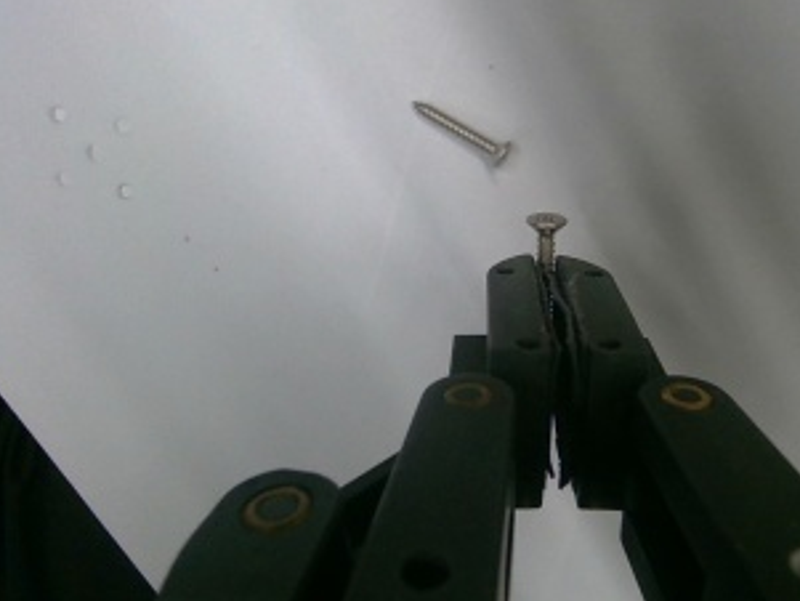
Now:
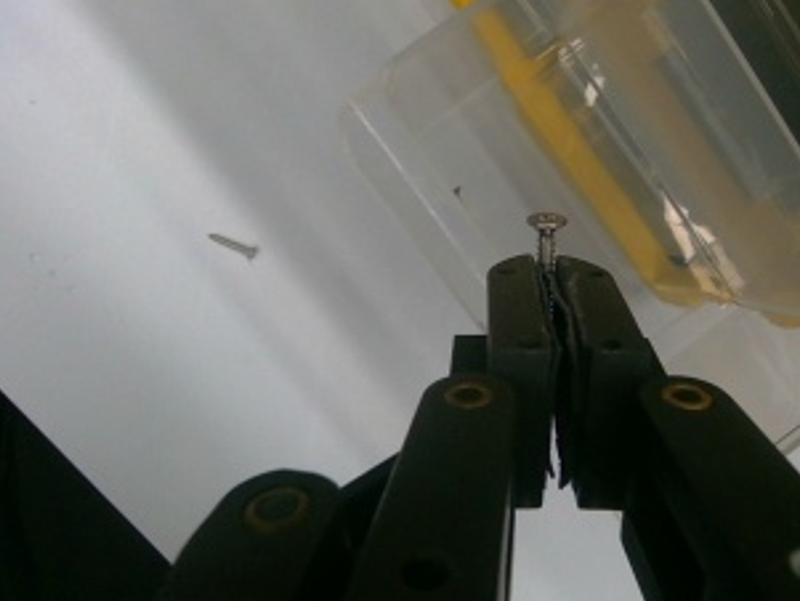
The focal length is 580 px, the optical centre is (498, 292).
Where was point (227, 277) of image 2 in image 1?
[439, 209]
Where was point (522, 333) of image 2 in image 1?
on the gripper
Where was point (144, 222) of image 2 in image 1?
[284, 64]
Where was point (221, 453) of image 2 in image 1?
hidden
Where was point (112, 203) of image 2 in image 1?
[222, 14]
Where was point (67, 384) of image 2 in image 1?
[108, 383]
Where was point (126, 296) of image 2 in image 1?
[231, 222]
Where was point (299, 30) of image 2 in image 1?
out of view
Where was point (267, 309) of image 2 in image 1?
hidden
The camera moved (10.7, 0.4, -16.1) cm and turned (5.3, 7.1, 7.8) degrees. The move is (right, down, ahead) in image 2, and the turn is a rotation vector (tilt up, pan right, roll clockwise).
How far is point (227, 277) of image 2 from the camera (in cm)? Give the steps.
In image 1: (439, 209)
Lens distortion: small
With the camera's turn undone = (439, 209) rotated by (-5.3, -7.1, -7.8) degrees = (359, 276)
Shift in x = 359 − 227 = 132 px
Pixels from centre = 359 − 498 = -139 px
Depth = (focal length × move right − pixels from centre × move ahead) ÷ shift = (580 × 10.7 − (-139) × (-16.1)) ÷ 132 = (6206 − 2237.9) ÷ 132 = 3968.1 ÷ 132 = 30.1 cm
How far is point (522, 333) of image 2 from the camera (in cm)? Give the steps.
In image 1: it moves with the camera, so can't triangulate
Estimated depth ≈ 8.6 cm
